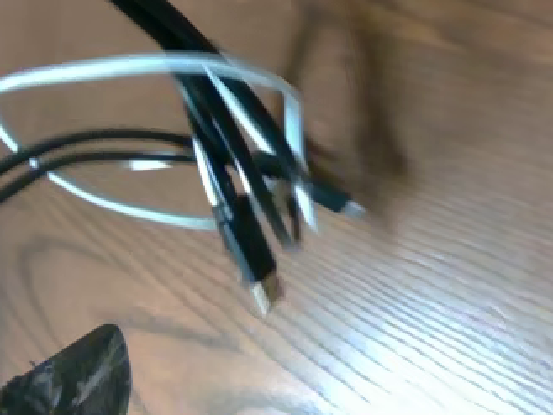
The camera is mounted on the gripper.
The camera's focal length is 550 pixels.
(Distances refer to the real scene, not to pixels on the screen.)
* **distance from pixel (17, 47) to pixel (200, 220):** 25.3 centimetres
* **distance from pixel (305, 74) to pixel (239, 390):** 16.9 centimetres
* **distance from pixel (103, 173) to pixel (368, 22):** 20.8 centimetres
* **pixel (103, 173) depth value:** 37.7 centimetres
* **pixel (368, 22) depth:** 26.5 centimetres
